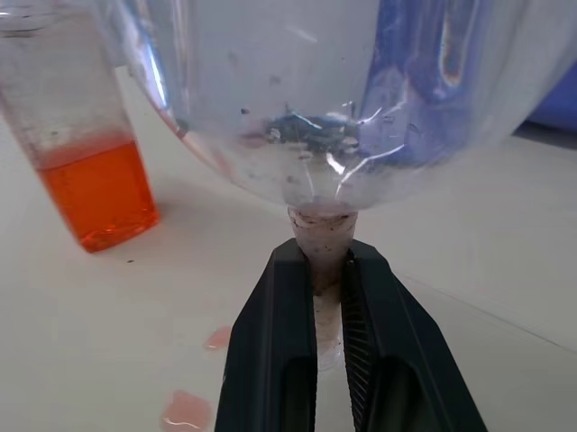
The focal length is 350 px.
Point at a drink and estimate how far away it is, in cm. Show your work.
Position in the image: (99, 191)
Endpoints: (59, 211), (143, 169)
Size in pixels = sqrt((143 - 59)^2 + (211 - 169)^2) = 94 px
True size: about 5.6 cm
Depth = focal length * true size / size in pixels = 350 * 5.6 / 94 = 20.9 cm
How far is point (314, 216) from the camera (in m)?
0.074
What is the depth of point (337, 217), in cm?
7.5
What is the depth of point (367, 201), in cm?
7.4
